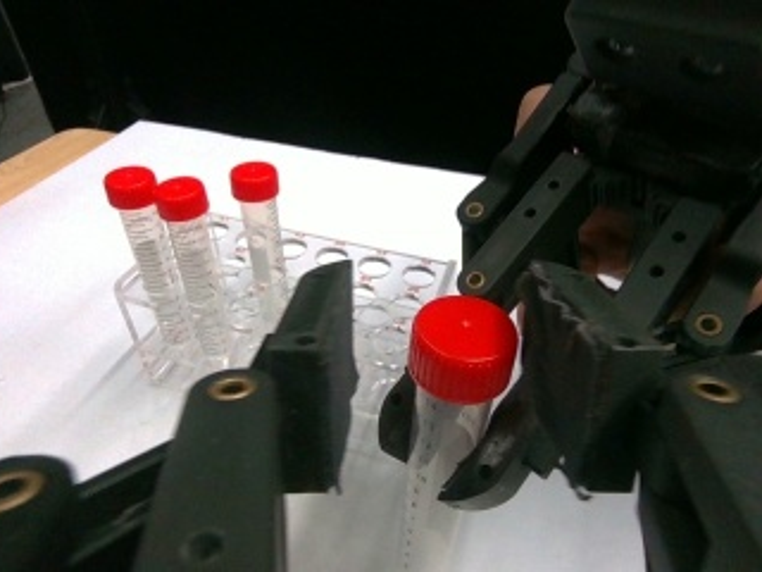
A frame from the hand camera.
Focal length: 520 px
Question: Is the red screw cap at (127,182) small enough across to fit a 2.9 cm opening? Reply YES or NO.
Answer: YES

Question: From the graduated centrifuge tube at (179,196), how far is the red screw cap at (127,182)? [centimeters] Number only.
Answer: 2.6

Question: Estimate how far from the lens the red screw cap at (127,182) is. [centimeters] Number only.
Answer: 21.8

